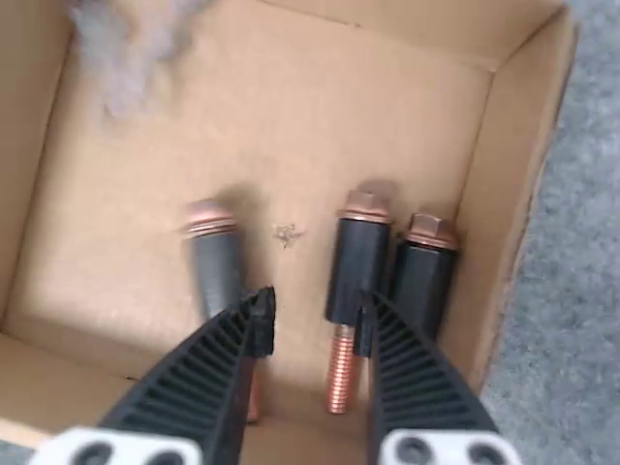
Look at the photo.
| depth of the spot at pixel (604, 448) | 0.155 meters |
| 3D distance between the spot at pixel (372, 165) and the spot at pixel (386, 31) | 0.048 meters |
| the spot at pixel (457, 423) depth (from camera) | 0.082 meters |
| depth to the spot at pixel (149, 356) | 0.160 meters |
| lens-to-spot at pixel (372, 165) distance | 0.160 meters |
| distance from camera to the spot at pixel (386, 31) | 0.158 meters |
